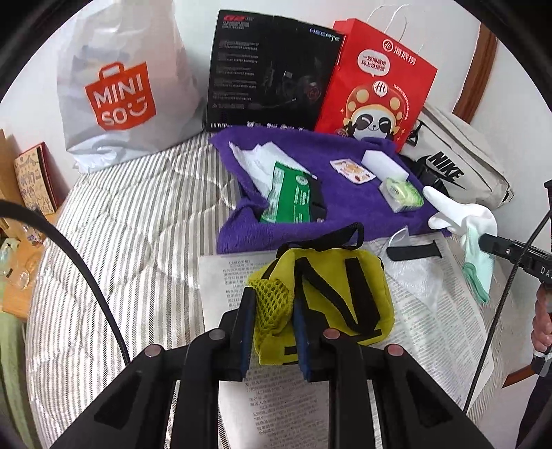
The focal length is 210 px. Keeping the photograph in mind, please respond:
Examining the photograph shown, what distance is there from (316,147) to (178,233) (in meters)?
0.269

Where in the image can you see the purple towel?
(345, 214)

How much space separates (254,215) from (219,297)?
3.01 inches

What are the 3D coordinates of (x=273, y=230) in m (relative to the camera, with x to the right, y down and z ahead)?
(0.000, -0.008, 0.180)

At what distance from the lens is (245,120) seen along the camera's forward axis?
1.089 feet

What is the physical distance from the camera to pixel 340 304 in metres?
0.123

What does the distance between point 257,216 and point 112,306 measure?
162mm

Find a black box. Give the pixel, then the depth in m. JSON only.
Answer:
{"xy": [273, 69], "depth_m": 0.261}

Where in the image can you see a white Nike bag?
(459,165)

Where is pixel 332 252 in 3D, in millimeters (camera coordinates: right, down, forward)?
(42, 9, 146)

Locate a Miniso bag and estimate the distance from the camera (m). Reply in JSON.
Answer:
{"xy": [121, 89], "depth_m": 0.152}

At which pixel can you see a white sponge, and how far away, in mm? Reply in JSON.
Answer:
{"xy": [385, 164], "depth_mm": 316}

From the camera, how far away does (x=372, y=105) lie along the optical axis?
318mm

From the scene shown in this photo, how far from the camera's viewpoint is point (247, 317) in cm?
9.1

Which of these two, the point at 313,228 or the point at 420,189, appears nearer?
the point at 313,228

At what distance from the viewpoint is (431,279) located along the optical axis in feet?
0.722

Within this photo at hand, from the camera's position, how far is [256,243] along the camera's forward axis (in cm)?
18.4

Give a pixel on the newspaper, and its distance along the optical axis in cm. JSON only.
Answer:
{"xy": [235, 283], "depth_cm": 17.6}

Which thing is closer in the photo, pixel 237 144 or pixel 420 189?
pixel 237 144

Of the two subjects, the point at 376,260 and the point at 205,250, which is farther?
the point at 205,250

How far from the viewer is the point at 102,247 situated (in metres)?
0.172

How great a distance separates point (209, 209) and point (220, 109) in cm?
20.5

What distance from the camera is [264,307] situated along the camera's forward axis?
4.24 inches
